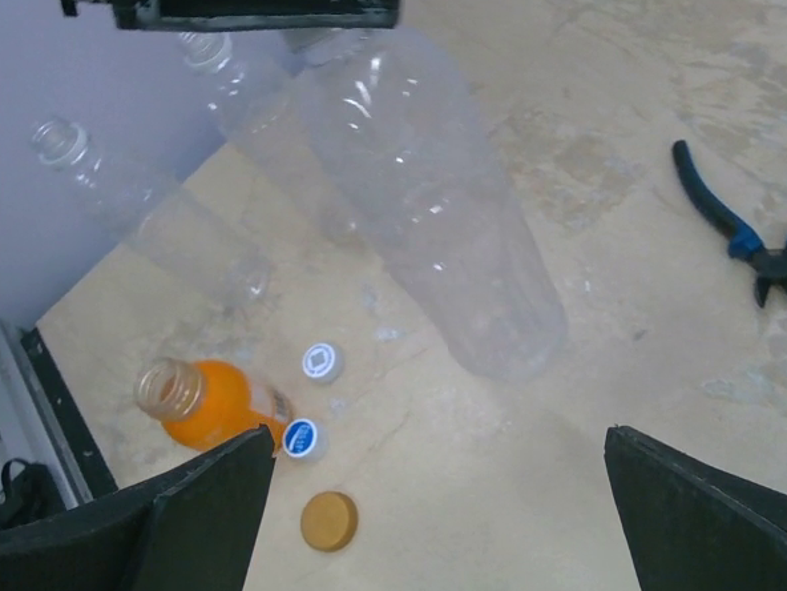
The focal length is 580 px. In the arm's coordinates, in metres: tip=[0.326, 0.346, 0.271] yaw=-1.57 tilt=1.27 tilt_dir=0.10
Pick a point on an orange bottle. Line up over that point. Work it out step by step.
Orange bottle: at (200, 394)
Going straight down, the gripper lands at: (563, 554)
Error right in the image ≈ -0.214 m
Error up in the image ≈ 0.095 m
Image right, in the arm's axes = (cos(yaw), sin(yaw)) = (cos(-1.57), sin(-1.57)) = (0.001, -1.000)
Image up, in the arm's axes = (-sin(yaw), cos(yaw)) = (1.000, 0.001)
Move = error right × image right + error up × image up = -0.214 × (0.001, -1.000) + 0.095 × (1.000, 0.001) = (0.095, 0.214) m
Target = tip + move = (0.326, 0.346) + (0.095, 0.214) = (0.421, 0.560) m
Distance to move = √(0.095² + 0.214²) = 0.234 m
Lined up to begin with (within 0.02 m)? 0.234 ≥ 0.02, so no
